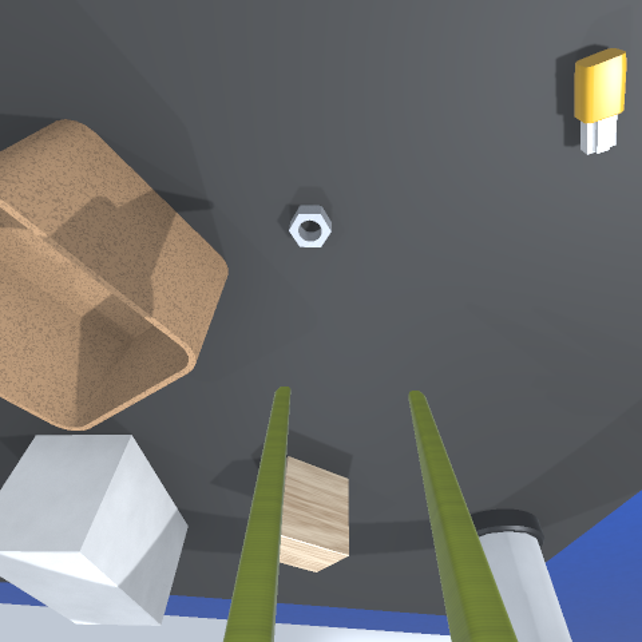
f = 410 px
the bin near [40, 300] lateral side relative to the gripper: Left.
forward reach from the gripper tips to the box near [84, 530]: 5.1 cm.
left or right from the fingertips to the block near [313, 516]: Left.
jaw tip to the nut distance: 12.0 cm.
